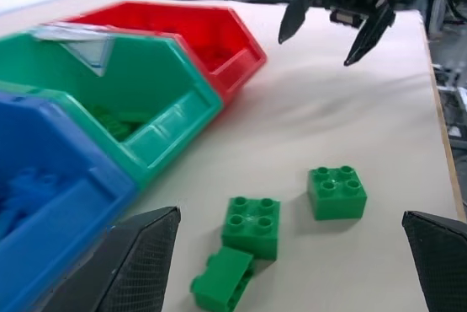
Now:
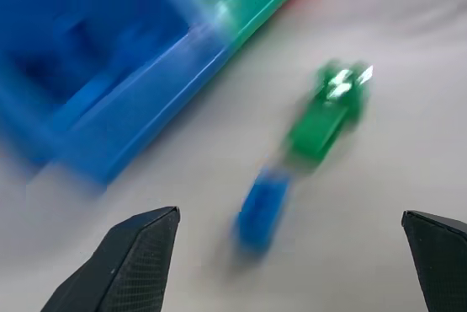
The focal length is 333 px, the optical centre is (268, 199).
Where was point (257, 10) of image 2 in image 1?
[169, 143]
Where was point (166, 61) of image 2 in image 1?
[54, 214]
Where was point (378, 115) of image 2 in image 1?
[294, 247]
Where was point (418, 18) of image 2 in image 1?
[334, 138]
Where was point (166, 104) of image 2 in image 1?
[51, 262]
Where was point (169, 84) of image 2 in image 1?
[57, 239]
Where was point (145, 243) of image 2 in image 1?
on the gripper
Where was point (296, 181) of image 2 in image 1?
out of view
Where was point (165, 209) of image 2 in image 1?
on the gripper
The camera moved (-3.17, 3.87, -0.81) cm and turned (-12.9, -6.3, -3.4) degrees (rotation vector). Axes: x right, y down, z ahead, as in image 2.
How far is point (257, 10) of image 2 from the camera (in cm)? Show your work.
Match in image 1: (169, 143)
Lens distortion: small
Corrected for the turn = (169, 143) rotated by (12.9, 6.3, 3.4) degrees = (208, 59)
Disparity in x = 208 - 257 = -49 px
Pixels from centre = 208 - 268 = -60 px
Depth = (focal length * move right - pixels from centre * move ahead) / disparity = (333 * (-3.17) - (-60) * (-0.81)) / (-49) = (-1055.61 - 48.6) / (-49) = -1104.21 / (-49) = 22.5 cm
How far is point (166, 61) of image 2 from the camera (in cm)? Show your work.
Match in image 1: (54, 214)
Lens distortion: small
Corrected for the turn = (54, 214) rotated by (12.9, 6.3, 3.4) degrees = (101, 128)
Disparity in y = 128 - 61 = 67 px
Pixels from centre = 128 - 199 = -71 px
Depth = (focal length * move down - pixels from centre * move ahead) / disparity = (333 * 3.87 - (-71) * (-0.81)) / 67 = (1288.71 - 57.51) / 67 = 1231.2 / 67 = 18.4 cm
